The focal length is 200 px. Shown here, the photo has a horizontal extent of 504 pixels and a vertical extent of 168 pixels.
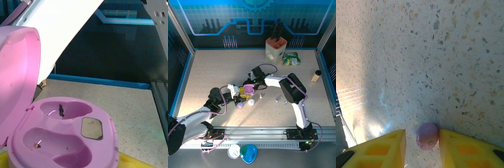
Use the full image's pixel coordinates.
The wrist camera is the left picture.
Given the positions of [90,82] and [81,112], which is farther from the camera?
[90,82]

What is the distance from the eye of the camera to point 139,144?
1.400 ft

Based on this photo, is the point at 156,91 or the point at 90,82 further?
the point at 90,82

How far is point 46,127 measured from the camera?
79 mm

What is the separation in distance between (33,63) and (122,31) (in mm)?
636

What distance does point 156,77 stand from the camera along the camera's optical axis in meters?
0.74

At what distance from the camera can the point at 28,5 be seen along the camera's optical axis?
184 mm

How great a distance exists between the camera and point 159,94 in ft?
2.12

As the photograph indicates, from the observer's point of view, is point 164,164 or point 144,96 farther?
point 144,96

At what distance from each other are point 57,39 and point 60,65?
0.59 m

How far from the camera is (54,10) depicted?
7.26 inches

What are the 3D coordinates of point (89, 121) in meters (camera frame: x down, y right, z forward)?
(0.017, 0.002, 0.087)

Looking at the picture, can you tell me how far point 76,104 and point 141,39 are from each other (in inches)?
25.39

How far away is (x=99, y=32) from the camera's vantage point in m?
0.71

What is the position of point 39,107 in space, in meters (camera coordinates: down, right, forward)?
(0.011, -0.022, 0.092)

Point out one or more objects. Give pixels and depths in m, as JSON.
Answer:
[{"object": "pink charging case", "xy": [66, 143], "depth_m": 0.077}]

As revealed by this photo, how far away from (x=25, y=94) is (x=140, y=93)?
0.59 m

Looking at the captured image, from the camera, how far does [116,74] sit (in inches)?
29.80
